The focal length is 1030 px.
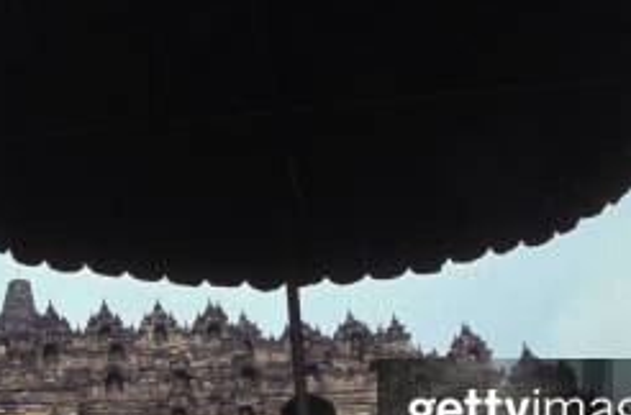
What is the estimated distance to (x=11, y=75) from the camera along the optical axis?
4190 mm

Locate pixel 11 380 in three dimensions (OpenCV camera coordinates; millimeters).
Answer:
(-12166, 6929, 40265)

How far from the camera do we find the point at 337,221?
5518 mm

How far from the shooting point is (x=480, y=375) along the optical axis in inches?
1722

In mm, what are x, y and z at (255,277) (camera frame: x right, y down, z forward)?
(-340, 397, 5755)

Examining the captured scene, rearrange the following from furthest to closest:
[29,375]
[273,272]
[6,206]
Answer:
[29,375]
[273,272]
[6,206]

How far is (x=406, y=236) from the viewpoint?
5.62m

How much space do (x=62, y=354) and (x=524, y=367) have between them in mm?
22322

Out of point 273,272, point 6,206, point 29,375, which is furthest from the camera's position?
point 29,375

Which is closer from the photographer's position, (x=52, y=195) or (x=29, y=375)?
(x=52, y=195)

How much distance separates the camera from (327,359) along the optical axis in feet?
150

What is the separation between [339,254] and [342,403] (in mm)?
34494

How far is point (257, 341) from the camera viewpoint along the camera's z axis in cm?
4763

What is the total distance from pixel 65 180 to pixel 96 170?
155 mm

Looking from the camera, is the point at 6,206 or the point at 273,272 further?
the point at 273,272

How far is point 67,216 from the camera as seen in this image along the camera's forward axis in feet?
16.7

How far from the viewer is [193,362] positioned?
4571 cm

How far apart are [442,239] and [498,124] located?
0.99m

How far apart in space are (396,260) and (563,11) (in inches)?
81.4

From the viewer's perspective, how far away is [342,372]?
42.3m

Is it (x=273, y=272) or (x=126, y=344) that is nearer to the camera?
(x=273, y=272)

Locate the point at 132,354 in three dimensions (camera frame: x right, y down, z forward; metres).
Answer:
(-8.39, 6.75, 46.47)

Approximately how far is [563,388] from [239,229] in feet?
8.04
